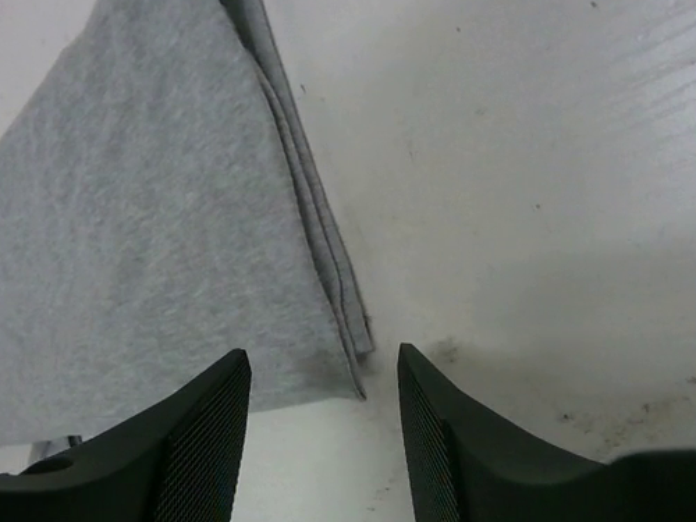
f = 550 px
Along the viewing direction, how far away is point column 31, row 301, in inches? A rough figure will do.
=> 13
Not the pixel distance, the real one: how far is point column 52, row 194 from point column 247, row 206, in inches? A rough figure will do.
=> 6
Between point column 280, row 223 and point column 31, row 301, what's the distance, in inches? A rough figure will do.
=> 9
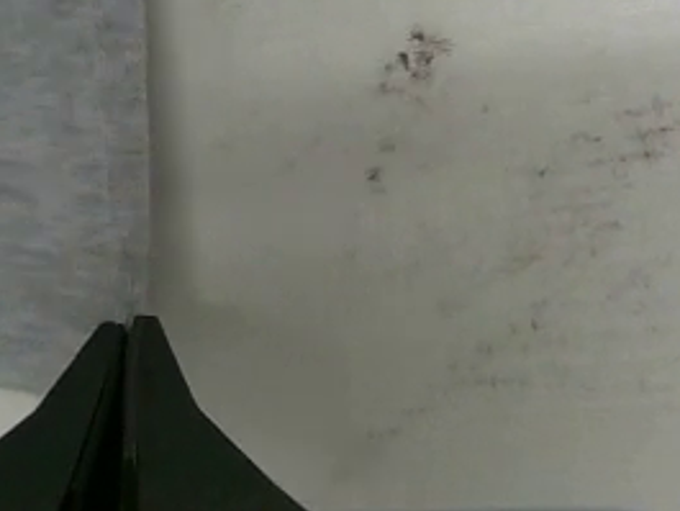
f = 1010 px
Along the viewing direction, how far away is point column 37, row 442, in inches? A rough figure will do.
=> 4
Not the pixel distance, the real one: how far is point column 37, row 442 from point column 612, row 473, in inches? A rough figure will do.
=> 4
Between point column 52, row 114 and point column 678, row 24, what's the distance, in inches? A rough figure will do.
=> 4
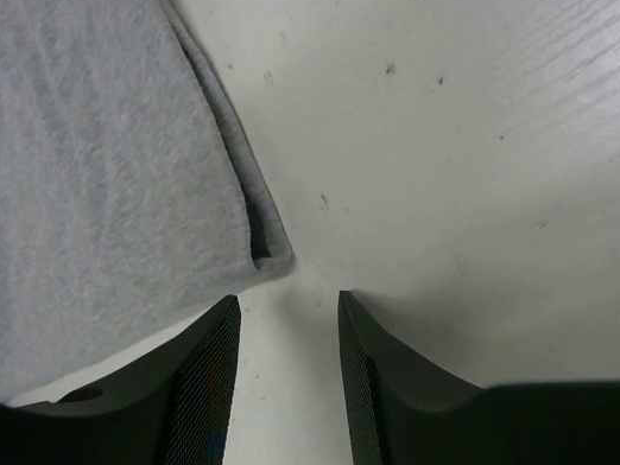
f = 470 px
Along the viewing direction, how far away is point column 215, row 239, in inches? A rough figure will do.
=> 7
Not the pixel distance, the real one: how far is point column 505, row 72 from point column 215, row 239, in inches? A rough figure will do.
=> 5
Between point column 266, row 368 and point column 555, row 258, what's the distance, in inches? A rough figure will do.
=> 4
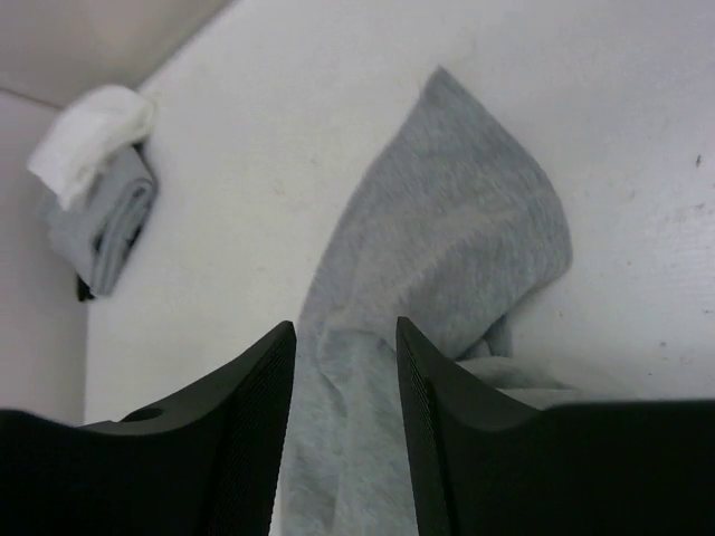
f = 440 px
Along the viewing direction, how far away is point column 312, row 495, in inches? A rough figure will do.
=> 11
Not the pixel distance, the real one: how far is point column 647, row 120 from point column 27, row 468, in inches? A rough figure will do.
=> 9
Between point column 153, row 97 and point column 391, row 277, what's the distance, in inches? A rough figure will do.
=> 17
